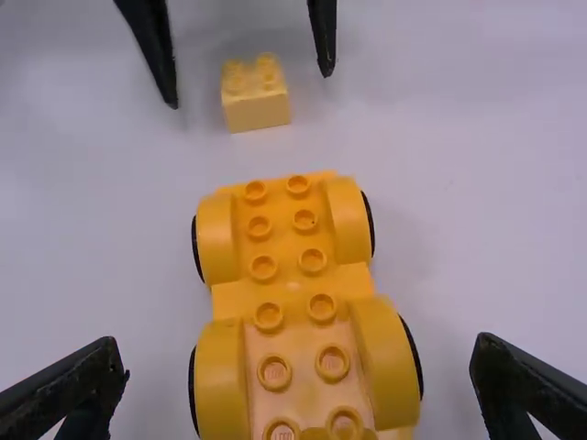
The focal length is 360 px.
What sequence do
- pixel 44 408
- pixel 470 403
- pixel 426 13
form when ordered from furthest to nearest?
1. pixel 426 13
2. pixel 470 403
3. pixel 44 408

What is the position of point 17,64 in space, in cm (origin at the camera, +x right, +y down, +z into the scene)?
(-18.9, -10.9, 24.3)

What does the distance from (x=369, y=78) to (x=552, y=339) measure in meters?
0.159

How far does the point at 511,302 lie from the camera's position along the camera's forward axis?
128 millimetres

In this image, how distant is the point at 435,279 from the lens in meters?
0.135

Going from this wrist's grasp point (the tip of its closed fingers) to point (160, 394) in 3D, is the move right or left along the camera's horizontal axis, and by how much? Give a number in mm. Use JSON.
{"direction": "left", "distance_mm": 45}

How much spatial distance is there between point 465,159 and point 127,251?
0.158m

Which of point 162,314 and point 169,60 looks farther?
point 169,60

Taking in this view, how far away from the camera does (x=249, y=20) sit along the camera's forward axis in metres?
0.257

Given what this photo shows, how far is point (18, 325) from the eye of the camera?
5.31 inches

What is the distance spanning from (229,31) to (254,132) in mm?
109

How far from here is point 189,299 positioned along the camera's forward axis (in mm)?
137

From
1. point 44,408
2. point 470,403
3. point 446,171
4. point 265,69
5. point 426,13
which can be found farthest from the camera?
point 426,13

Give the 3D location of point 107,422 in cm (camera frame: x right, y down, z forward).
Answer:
(-4.6, 4.9, 8.9)

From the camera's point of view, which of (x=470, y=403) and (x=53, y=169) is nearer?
(x=470, y=403)

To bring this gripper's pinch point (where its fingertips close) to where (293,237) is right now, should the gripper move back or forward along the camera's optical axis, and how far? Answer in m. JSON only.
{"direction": "forward", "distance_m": 0.030}

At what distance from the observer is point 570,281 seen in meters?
0.131

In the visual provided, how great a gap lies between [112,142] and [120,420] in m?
0.138

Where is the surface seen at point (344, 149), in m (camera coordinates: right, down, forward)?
(0.024, -0.037, 0.177)

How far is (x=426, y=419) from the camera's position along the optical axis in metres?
0.109

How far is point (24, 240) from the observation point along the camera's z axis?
158mm

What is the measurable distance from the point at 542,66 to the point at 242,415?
0.239 m

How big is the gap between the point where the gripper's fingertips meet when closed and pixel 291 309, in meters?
0.018

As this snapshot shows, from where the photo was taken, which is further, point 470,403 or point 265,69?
point 265,69

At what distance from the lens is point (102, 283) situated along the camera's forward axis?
143 millimetres

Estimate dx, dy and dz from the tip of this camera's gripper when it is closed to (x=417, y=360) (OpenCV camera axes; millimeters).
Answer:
(33, 2, 2)

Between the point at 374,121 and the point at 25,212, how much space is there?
0.176 m
